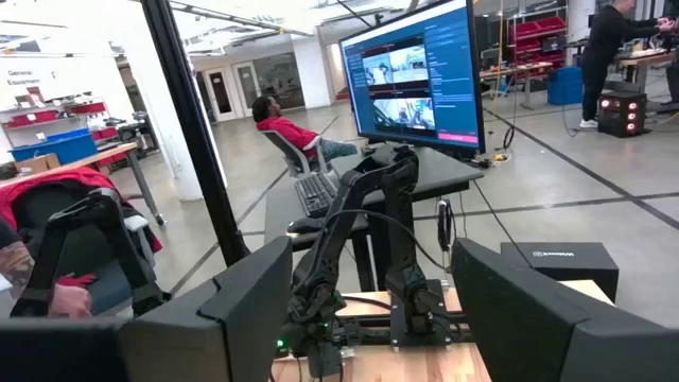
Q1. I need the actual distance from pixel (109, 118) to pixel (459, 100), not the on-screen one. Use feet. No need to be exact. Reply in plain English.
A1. About 18 ft.

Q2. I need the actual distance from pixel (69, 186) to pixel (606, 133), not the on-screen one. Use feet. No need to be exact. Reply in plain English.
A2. About 18 ft.

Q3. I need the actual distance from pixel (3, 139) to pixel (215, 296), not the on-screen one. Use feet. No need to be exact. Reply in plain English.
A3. About 21 ft.

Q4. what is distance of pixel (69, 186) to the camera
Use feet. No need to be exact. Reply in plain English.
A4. Roughly 6 ft from the viewpoint.

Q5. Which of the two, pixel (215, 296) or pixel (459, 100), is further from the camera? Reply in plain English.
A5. Pixel (459, 100) is the more distant one.

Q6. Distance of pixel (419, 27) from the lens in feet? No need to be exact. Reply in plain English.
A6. Looks like 3 ft.

